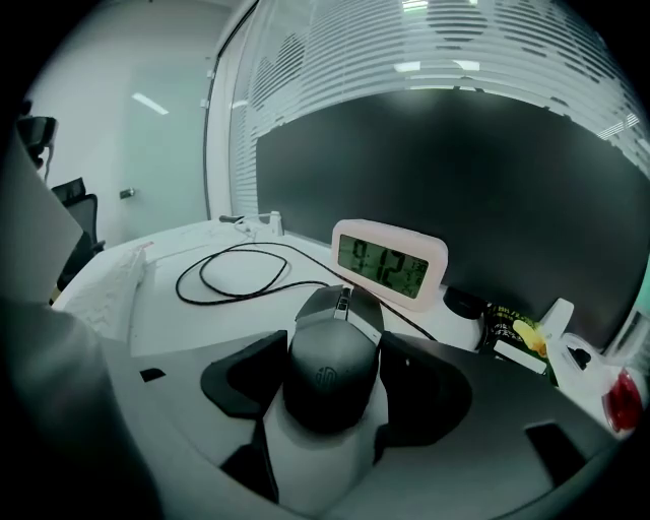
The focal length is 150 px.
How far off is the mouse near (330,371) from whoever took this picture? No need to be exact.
8 centimeters
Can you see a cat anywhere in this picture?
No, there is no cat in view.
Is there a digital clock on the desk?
Yes, a digital clock is standing on the desk.
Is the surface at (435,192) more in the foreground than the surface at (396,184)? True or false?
true
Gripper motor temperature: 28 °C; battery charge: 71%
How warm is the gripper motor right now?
28 °C
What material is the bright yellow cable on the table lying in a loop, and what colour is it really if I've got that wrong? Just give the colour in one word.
Black
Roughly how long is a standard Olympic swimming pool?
An Olympic swimming pool is 50 metres long.
